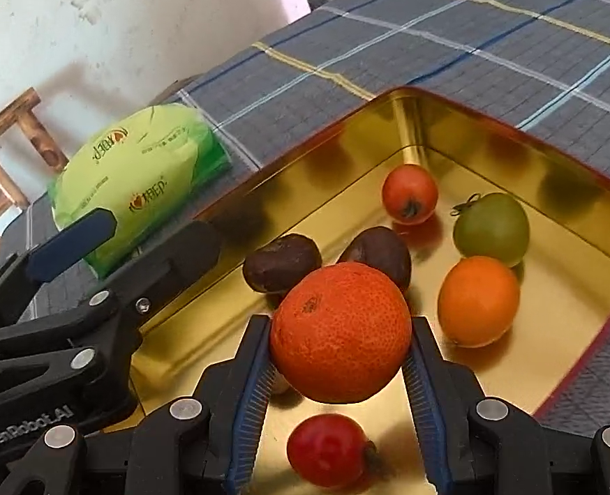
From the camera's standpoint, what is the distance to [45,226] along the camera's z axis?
37.2 cm

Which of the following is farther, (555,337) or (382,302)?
(555,337)

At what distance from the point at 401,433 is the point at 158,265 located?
0.390 ft

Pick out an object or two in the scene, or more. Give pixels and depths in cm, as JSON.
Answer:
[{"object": "green tomato", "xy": [491, 226], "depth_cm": 17.9}, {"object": "worktop", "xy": [578, 70], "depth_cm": 27.5}, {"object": "mandarin", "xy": [341, 332], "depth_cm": 10.2}]

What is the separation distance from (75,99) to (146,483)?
979 millimetres

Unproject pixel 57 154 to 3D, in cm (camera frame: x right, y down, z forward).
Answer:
(-46.6, -16.4, 69.4)

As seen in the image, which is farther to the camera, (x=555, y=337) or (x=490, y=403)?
(x=555, y=337)

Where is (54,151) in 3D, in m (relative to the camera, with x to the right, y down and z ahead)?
(-0.471, -0.168, 0.689)

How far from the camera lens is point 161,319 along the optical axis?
0.245m

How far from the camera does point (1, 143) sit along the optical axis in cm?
74.3

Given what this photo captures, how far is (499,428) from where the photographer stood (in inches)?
2.77

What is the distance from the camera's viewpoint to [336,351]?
101 mm

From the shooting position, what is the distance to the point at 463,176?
24.1cm

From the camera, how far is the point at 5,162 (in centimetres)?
76.9

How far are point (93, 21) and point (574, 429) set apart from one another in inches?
39.85

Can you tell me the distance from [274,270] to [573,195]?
14.9 cm

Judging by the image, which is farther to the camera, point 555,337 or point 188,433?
point 555,337

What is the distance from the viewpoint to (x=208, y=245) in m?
0.145
